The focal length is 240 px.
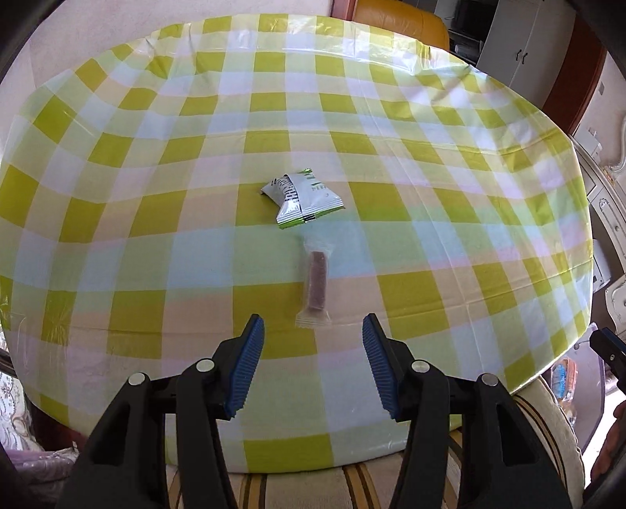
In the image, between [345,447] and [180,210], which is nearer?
[345,447]

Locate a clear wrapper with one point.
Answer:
(315, 287)

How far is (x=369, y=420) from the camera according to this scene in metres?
0.13

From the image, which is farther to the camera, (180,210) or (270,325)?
(180,210)

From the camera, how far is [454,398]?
0.06 metres

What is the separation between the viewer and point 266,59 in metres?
0.32

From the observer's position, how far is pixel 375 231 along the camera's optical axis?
215mm

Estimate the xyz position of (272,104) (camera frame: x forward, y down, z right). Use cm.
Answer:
(31.5, -24.3, -6.5)

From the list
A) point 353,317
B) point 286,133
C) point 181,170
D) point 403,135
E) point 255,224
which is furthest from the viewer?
point 403,135

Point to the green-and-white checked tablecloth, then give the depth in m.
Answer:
(156,219), 0.196 m

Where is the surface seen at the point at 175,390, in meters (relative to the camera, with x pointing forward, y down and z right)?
(0.065, 0.046, -0.048)

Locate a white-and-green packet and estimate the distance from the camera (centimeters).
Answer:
[303, 195], 18.4 centimeters

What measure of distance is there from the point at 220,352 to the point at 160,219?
6.85 inches

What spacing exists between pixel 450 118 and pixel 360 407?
1.598ft

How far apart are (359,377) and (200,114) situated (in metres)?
0.39

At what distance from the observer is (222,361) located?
78 millimetres

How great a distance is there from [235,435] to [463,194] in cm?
35.6

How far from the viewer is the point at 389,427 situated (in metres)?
0.13

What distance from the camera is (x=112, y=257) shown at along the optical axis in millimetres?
169

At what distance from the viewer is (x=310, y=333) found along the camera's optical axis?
162 mm
